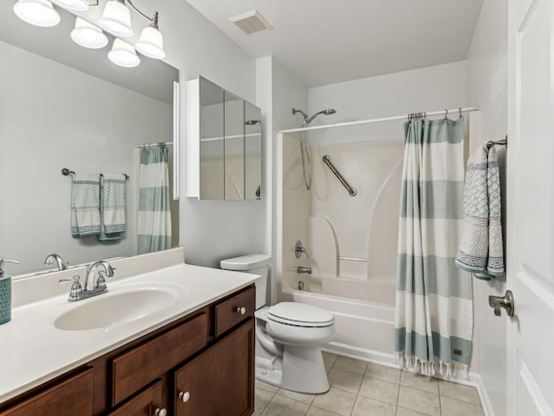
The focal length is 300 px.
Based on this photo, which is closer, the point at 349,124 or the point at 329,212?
the point at 349,124

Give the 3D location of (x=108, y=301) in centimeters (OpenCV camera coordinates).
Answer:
(-67, 37, 119)

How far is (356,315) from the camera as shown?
2.33 metres

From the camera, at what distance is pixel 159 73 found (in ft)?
5.45

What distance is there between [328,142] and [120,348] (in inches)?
111

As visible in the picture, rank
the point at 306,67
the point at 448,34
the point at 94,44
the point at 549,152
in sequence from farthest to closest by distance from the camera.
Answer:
the point at 306,67 > the point at 448,34 > the point at 94,44 > the point at 549,152

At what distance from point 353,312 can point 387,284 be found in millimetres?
731

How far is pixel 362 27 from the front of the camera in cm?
215

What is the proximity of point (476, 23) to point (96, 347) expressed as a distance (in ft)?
9.12

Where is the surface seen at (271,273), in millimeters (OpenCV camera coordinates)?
(-49, 547, 2519)

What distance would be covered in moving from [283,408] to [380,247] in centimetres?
179

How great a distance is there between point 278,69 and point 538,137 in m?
2.31

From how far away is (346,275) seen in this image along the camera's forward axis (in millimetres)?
3132

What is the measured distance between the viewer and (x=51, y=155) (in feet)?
3.83

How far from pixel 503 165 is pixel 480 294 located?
34.5 inches

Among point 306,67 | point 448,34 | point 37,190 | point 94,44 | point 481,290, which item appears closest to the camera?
point 37,190

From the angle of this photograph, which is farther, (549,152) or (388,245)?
(388,245)

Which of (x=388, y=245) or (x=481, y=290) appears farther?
(x=388, y=245)

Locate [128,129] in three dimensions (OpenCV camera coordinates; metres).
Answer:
(-0.74, -0.39, 1.48)

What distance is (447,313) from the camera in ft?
6.68

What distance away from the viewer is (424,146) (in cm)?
215

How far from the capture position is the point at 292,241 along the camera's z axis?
2815mm

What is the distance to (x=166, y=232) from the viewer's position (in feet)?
5.59
